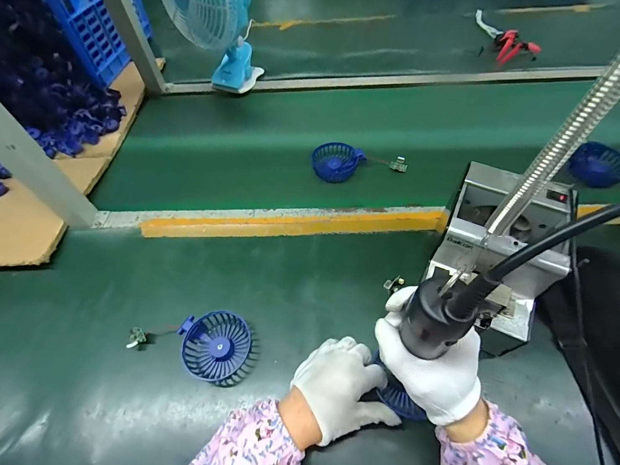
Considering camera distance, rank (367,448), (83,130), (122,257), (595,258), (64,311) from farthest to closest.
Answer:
(83,130)
(122,257)
(64,311)
(595,258)
(367,448)

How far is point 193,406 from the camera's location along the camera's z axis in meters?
0.398

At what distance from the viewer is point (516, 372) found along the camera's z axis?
15.60 inches

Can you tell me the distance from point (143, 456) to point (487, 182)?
527mm

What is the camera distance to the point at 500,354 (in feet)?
1.304

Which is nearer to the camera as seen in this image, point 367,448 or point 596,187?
point 367,448

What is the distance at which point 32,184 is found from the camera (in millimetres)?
470

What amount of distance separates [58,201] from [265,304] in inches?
15.06

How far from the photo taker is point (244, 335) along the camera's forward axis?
44.4cm

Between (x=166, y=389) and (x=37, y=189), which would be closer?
(x=166, y=389)

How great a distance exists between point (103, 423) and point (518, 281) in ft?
1.725

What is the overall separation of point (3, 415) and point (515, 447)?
568mm

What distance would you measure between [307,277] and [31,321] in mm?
409

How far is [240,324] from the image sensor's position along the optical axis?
1.465 ft

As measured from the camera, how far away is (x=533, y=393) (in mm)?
383

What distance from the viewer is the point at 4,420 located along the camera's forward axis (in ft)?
1.276

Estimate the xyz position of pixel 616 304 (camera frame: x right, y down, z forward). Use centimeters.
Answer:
(37.6, 8.8, 38.7)

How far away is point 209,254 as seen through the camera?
0.525 metres

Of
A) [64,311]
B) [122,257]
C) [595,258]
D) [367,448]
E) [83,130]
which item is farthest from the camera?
[83,130]

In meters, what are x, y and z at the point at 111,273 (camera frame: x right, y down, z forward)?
(-0.321, 0.067, 0.507)

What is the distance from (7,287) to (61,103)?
421 mm

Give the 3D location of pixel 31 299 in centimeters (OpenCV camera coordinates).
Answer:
(-42.8, 10.4, 48.3)

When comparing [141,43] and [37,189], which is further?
[141,43]
